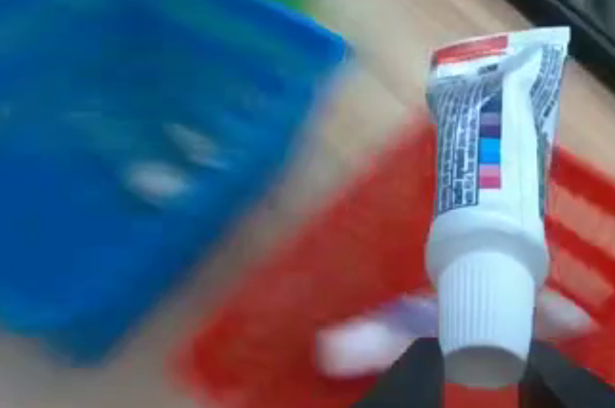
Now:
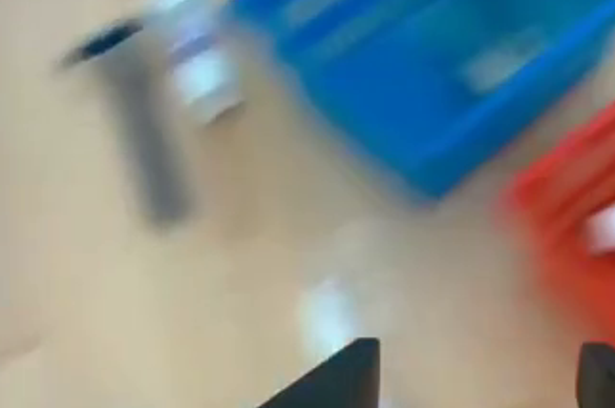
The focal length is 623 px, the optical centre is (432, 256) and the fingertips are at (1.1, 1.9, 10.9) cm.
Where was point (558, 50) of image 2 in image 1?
[233, 166]
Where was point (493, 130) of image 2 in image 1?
[161, 262]
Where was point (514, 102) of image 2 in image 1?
[183, 226]
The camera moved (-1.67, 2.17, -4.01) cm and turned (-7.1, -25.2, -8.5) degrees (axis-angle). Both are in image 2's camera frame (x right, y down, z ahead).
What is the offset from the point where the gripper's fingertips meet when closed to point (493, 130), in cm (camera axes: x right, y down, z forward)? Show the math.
Same point in image 1: (161, 262)
Lens distortion: small
Without the rotation = (161, 262) rotated by (7.1, 25.2, 8.5) degrees = (456, 169)
Parallax in y = 169 - 130 = 39 px
Pixels from centre = 169 - 256 = -87 px
Depth = (focal length * move down - pixels from centre * move ahead) / parallax = (623 * 2.17 - (-87) * (-4.01)) / 39 = (1351.91 - 348.87) / 39 = 1003.04 / 39 = 25.7 cm
Right of the camera = (x - centre x) * depth / focal length = (493 - 432) * 25.7 / 623 = 2.5 cm
Down from the camera = (y - centre y) * depth / focal length = (130 - 256) * 25.7 / 623 = -5.2 cm
From the fingertips = (right, down, depth) - fingertips = (2.5, -5.2, 25.7) - (1.1, 1.9, 10.9) = (1.4, -7.1, 14.8) cm
Between the fingers? no
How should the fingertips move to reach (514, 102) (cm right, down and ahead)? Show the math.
Same point in image 1: (183, 226)
Lens distortion: small
Without the rotation = (183, 226) rotated by (7.1, 25.2, 8.5) degrees = (479, 137)
Parallax in x = 479 - 514 = -35 px
Pixels from centre = 479 - 432 = 47 px
Depth = (focal length * move right - pixels from centre * move ahead) / parallax = (623 * (-1.67) - 47 * (-4.01)) / (-35) = (-1040.41 - (-188.47)) / (-35) = -851.94 / (-35) = 24.3 cm
Right of the camera = (x - centre x) * depth / focal length = (514 - 432) * 24.3 / 623 = 3.2 cm
Down from the camera = (y - centre y) * depth / focal length = (102 - 256) * 24.3 / 623 = -6.0 cm
From the fingertips = (right, down, depth) - fingertips = (3.2, -6.0, 24.3) - (1.1, 1.9, 10.9) = (2.1, -7.9, 13.4) cm
Between the fingers? no
